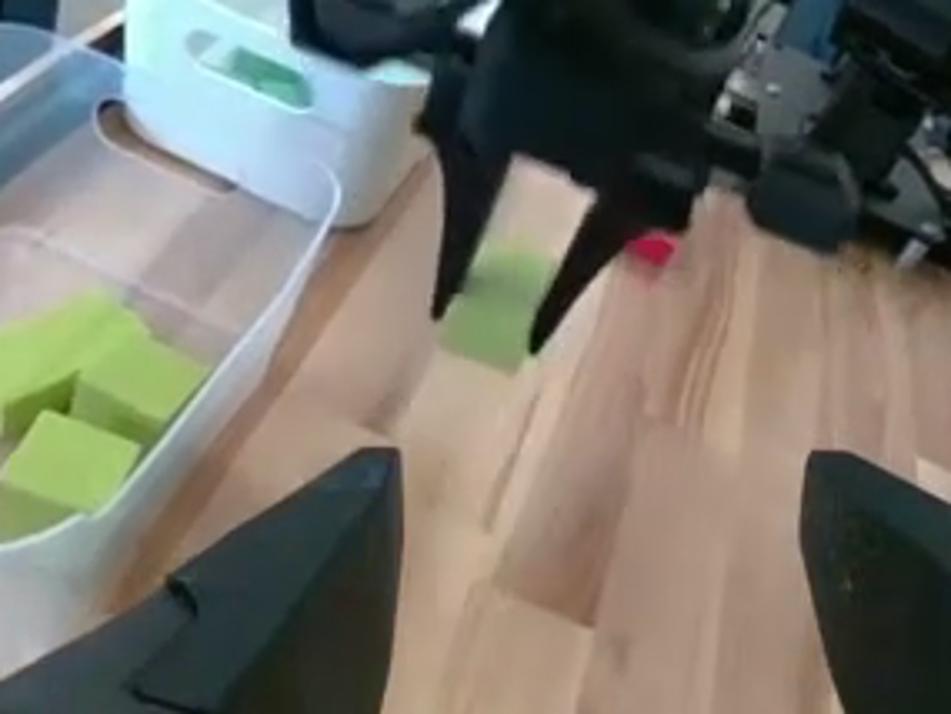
Prompt: Determine whether the yellow-green block at <141, 378> is narrower than 0.69 inches. Answer yes or no.
Response: no

